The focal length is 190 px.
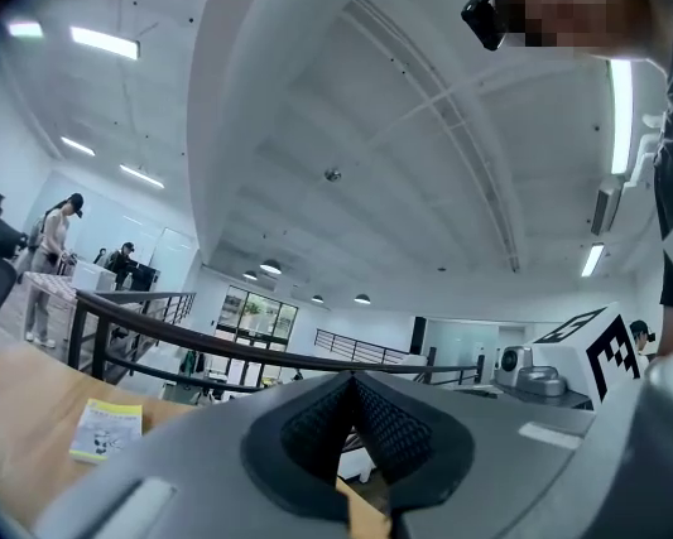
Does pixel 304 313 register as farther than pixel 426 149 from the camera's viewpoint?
Yes

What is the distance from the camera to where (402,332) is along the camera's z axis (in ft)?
20.04

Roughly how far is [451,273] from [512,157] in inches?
169.07

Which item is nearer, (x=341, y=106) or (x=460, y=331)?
(x=341, y=106)

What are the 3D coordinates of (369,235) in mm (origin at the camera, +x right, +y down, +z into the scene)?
(823, -871, 4741)

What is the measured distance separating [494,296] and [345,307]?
4918 millimetres

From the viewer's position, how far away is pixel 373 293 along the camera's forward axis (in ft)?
22.18

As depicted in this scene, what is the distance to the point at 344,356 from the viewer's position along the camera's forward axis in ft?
21.28

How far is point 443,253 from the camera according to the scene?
4508 millimetres

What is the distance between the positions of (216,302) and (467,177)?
309.45 inches

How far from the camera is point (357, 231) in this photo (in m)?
4.75

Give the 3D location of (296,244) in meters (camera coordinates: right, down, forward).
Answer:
(-1.328, -0.834, 6.216)

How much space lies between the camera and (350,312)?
7.04 m

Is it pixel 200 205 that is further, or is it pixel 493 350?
pixel 493 350

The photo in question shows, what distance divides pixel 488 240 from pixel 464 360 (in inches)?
163.59

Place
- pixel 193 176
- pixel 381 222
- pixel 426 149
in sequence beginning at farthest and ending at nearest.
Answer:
pixel 381 222 > pixel 426 149 > pixel 193 176

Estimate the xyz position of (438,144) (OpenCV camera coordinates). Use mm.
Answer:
(1295, -1653, 2045)

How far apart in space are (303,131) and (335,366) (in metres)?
2.99

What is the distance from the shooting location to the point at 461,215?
10.153 ft

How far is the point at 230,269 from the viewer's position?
649.1 centimetres

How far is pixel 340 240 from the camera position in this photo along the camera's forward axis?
5.39m

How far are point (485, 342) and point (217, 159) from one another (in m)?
7.58

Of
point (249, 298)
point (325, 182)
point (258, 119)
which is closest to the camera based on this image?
point (258, 119)
